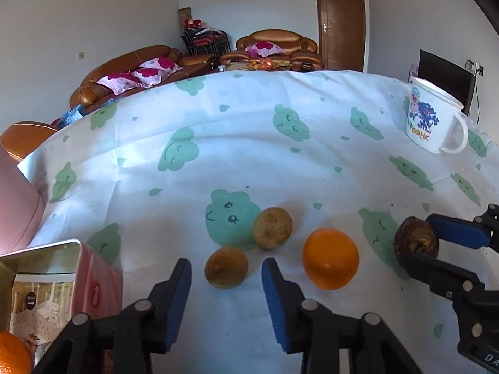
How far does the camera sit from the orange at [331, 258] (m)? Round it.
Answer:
It's roughly 0.11 m from the lens.
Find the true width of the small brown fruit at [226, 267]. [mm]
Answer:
Around 26 mm, I'd say.
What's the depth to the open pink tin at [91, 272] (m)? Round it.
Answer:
The open pink tin at [91, 272] sits about 0.11 m away.
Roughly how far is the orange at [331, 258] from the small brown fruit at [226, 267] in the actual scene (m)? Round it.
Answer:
~0.06 m
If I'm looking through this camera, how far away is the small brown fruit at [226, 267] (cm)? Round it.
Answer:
Its depth is about 12 cm.
